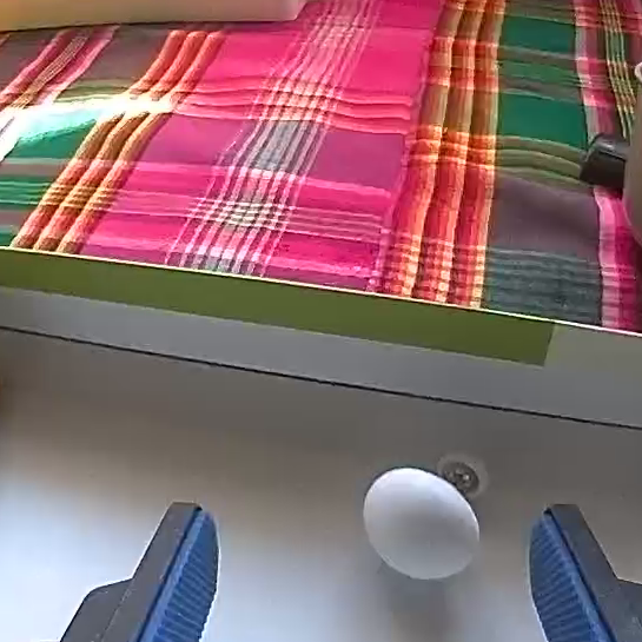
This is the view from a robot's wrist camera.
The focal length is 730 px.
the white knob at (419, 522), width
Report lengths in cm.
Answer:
Approximately 2.6 cm
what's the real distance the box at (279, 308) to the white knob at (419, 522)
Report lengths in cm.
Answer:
Approximately 6.1 cm
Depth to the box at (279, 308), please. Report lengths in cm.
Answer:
Approximately 17.1 cm
